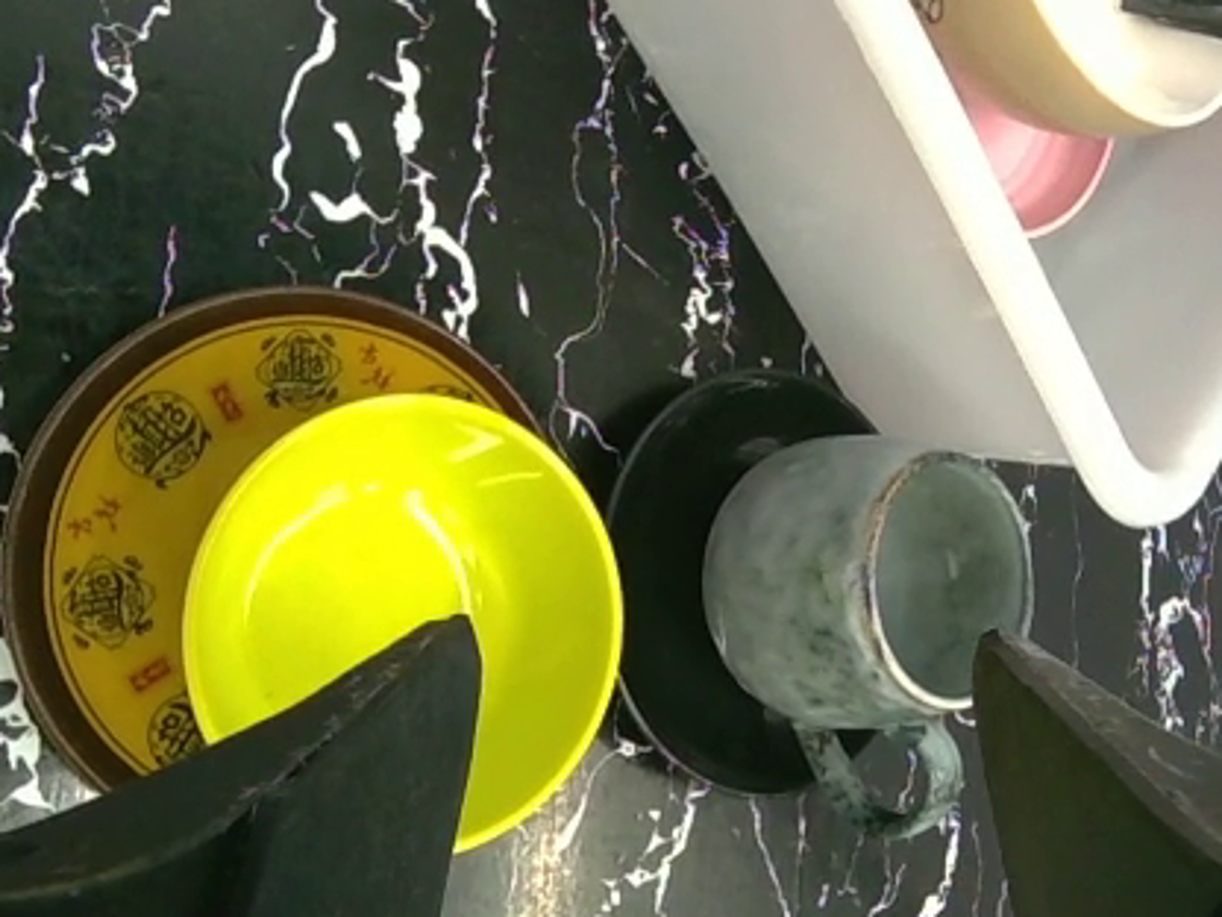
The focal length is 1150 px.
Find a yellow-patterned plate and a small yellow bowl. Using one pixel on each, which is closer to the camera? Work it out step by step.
Yellow-patterned plate: at (127, 474), depth ≈ 28.3 cm
Small yellow bowl: at (400, 512), depth ≈ 31.5 cm
Comparison: 28.3 < 31.5
Closer to the camera: yellow-patterned plate
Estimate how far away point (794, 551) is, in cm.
34.2
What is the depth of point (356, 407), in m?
0.271
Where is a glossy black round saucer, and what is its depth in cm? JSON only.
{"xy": [727, 421], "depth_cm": 39.5}
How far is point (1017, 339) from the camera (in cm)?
33.0
